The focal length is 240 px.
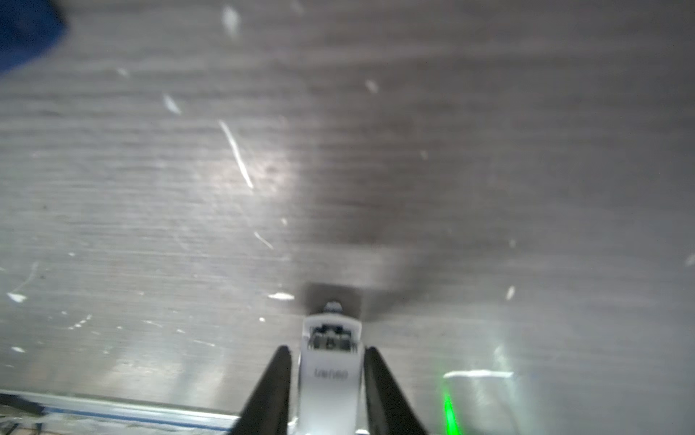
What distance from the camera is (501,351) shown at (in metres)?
0.108

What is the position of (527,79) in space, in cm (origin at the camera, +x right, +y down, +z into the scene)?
(3.4, -2.3, 4.3)

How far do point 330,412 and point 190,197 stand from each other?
79 mm

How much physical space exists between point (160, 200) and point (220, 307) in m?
0.056

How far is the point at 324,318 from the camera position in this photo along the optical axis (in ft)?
0.305

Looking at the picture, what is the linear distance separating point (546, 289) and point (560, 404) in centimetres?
12.2

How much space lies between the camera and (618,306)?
0.080m

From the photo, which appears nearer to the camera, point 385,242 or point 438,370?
point 385,242

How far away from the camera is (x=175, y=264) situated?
89 mm

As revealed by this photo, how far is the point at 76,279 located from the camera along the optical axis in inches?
4.08

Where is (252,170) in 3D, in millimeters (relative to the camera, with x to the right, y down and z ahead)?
(-20, -11, 60)

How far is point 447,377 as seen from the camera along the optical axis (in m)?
0.134

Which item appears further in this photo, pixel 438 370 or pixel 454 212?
pixel 438 370

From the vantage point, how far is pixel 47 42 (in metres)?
0.045

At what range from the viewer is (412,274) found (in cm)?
8.0

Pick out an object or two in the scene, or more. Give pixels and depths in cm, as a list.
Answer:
- small white plastic stapler (331, 372): 8.3 cm

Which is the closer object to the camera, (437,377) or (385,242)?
(385,242)

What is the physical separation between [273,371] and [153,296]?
69mm
